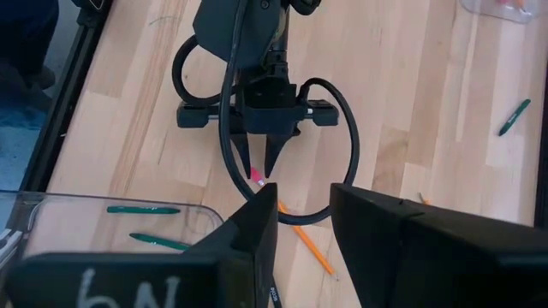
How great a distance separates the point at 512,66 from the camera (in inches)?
18.95

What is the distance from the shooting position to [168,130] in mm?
377

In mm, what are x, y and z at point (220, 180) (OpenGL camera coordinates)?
(-72, -37, -380)

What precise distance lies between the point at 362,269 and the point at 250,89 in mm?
207

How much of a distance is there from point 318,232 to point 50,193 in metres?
0.353

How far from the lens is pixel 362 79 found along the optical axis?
433 millimetres

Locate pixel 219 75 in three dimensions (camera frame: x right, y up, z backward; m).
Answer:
(-0.077, 0.111, -0.396)

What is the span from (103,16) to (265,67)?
272 millimetres

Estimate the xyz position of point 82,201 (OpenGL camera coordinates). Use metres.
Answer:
(-0.243, -0.061, -0.350)

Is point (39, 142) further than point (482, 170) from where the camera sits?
No

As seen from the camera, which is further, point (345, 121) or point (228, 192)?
point (345, 121)

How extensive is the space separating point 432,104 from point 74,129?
527mm

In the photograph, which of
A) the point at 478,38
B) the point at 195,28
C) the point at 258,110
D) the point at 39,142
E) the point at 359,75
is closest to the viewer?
the point at 195,28

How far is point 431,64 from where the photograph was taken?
1.497 feet

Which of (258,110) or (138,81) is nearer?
(258,110)

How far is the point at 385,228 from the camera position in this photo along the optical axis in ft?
0.225

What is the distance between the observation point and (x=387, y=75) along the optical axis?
0.440 meters

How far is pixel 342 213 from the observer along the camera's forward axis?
0.093 m

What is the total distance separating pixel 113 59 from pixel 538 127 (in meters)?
0.687

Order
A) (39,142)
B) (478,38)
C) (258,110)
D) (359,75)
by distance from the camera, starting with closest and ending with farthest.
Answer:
(258,110) → (39,142) → (359,75) → (478,38)

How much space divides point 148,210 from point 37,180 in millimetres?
141

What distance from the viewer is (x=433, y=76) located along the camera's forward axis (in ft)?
1.490

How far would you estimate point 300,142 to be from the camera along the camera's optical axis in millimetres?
404
